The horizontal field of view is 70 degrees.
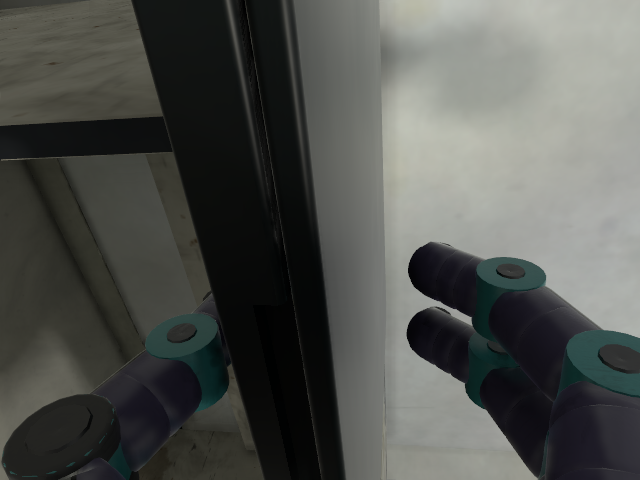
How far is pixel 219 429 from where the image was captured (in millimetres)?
1469

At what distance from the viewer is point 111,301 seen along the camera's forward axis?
3.842ft

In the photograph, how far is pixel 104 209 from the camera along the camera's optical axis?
101.2cm

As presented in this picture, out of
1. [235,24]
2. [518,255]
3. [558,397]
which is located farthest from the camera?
[518,255]

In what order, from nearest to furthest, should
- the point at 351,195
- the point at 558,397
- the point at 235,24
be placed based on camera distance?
the point at 235,24
the point at 558,397
the point at 351,195

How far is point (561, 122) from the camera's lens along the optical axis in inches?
30.66

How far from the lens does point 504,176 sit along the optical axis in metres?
0.848

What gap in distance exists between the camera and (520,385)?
3.58 inches

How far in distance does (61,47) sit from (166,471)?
4.194 feet

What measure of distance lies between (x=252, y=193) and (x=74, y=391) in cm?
125.0

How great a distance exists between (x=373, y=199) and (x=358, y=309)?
0.253 ft

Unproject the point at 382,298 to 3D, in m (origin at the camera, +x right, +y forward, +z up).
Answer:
(0.038, 0.278, -0.036)

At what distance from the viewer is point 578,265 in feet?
3.083

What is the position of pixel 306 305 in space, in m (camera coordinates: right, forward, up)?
(-0.002, 0.066, -0.010)

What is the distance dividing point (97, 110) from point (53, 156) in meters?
0.030

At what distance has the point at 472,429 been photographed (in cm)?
130.1

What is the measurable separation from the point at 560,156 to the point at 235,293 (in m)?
0.882

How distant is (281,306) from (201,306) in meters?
0.042

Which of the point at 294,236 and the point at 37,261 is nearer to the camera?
the point at 294,236

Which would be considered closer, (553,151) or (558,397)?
(558,397)

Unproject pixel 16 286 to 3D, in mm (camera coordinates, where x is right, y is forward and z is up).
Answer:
(-624, 932, -96)

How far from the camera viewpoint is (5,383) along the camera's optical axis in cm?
90.3

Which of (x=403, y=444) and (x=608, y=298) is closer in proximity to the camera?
(x=608, y=298)
